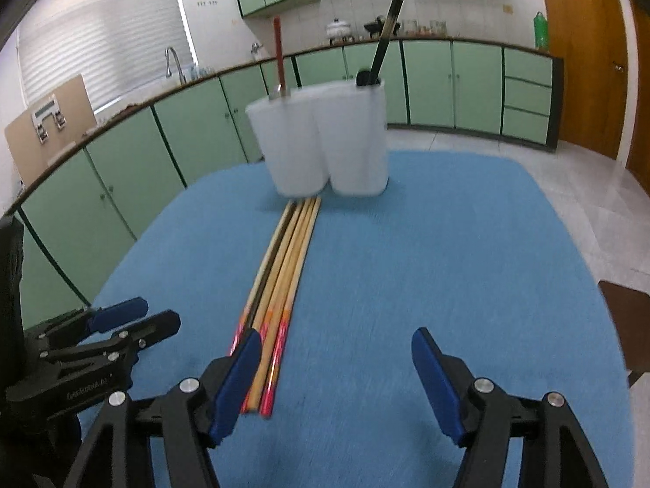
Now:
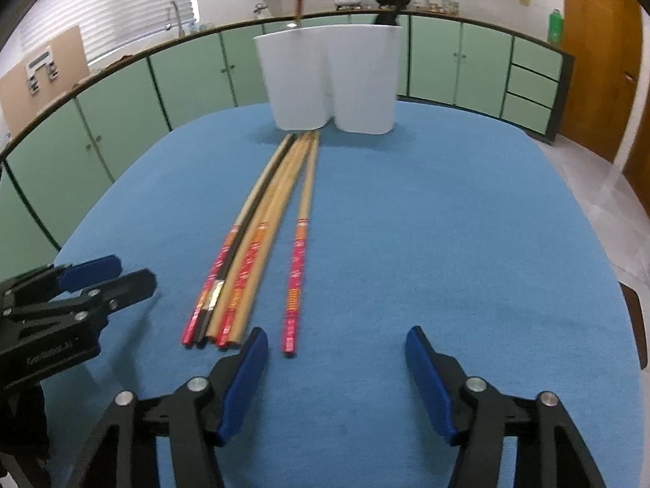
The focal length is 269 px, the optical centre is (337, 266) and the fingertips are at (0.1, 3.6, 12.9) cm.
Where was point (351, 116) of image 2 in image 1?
[346, 180]
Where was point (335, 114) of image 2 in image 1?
[331, 178]
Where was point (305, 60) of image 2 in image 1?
[297, 129]
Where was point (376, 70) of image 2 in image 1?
[363, 134]
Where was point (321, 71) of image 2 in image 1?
[313, 138]
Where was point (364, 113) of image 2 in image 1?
[358, 176]
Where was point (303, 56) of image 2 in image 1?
[295, 126]
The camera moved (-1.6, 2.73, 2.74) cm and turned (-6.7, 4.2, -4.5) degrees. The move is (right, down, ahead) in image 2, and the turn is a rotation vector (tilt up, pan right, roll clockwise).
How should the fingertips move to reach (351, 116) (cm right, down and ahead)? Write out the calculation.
Same point in image 1: (346, 180)
Lens distortion: too large to triangulate
Depth ≈ 25.1 cm
Right of the camera ≈ 1.5 cm
Down from the camera ≈ -15.8 cm
Offset = (right, down, depth) − fingertips = (1.5, -15.8, 25.1) − (0.1, 3.6, 12.9) = (1.4, -19.4, 12.2) cm
Between the fingers? no
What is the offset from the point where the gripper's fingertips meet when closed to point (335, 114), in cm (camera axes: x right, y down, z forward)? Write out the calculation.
Same point in image 1: (331, 178)
Lens distortion: too large to triangulate
Depth ≈ 26.0 cm
Right of the camera ≈ -0.2 cm
Down from the camera ≈ -16.5 cm
Offset = (right, down, depth) − fingertips = (-0.2, -16.5, 26.0) − (0.1, 3.6, 12.9) = (-0.3, -20.1, 13.1) cm
Between the fingers? no
